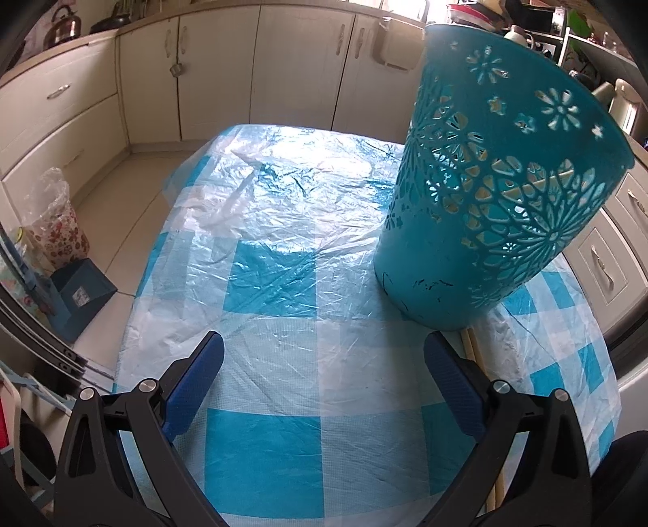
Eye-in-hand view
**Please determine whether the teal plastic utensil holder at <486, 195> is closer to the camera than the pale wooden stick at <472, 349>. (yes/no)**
yes

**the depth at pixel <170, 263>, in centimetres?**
14.1 centimetres from the camera.

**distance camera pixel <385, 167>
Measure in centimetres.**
Looks like 28.4 centimetres.

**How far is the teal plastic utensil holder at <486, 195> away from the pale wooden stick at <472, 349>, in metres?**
Close to 0.112 metres.

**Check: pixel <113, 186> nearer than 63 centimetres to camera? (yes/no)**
no

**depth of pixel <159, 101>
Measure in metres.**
It's roughly 0.799 metres from the lens.

